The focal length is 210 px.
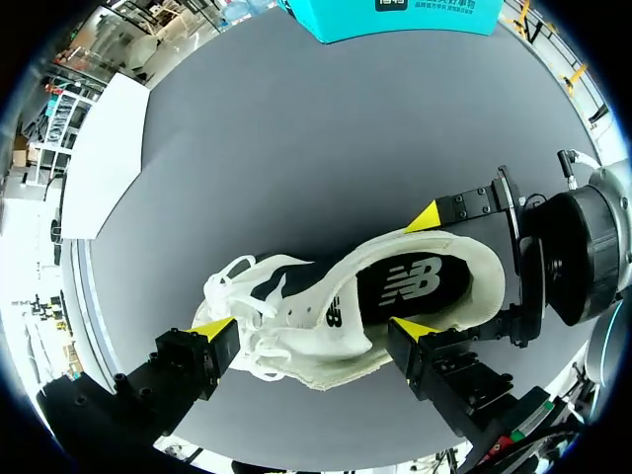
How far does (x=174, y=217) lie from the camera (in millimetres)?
265

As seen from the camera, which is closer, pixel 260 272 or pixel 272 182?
pixel 260 272

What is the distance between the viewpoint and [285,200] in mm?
221

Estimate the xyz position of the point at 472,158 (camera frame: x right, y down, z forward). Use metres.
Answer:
(0.179, -0.095, 0.171)

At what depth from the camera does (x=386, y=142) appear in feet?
0.642

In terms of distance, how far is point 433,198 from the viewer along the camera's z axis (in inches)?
7.29

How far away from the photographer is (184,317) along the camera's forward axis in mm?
262

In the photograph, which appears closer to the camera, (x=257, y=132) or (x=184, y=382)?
(x=184, y=382)

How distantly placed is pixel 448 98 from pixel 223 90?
0.334 metres

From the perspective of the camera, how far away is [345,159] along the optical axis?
20.6 centimetres

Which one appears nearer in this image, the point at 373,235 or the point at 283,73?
the point at 373,235

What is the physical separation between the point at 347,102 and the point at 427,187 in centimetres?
13.5

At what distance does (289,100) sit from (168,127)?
257 millimetres

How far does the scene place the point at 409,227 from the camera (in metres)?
0.158

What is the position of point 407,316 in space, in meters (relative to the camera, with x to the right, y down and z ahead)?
(0.078, 0.062, 0.155)

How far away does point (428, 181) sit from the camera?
0.610 ft

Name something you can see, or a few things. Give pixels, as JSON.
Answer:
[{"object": "laces", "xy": [248, 301]}, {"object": "teal shoebox", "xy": [395, 15]}]

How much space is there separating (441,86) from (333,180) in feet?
0.672
